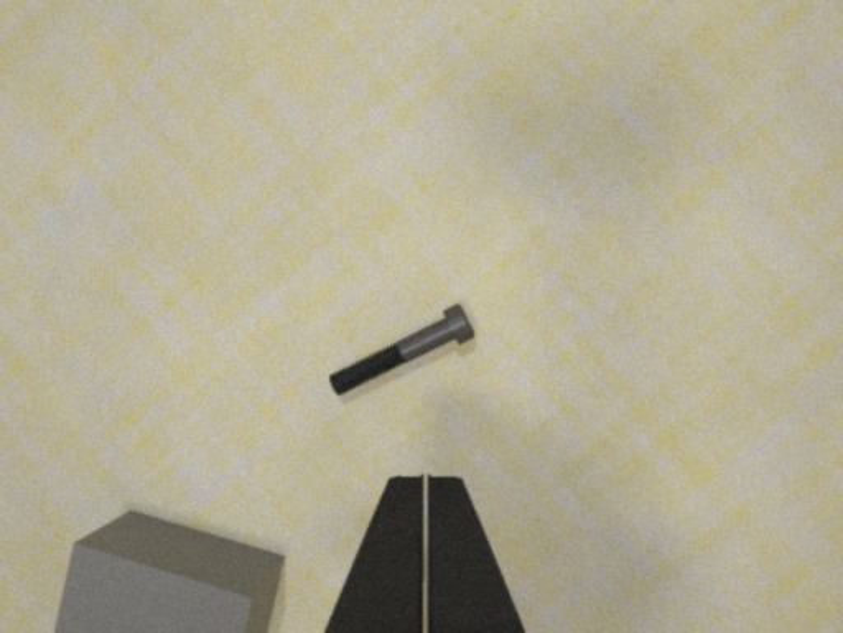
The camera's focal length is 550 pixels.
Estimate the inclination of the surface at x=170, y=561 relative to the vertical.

approximately 0 degrees

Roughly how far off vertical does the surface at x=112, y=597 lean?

approximately 90 degrees

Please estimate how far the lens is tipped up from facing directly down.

approximately 6 degrees

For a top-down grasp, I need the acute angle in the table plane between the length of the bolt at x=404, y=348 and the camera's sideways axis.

approximately 26 degrees

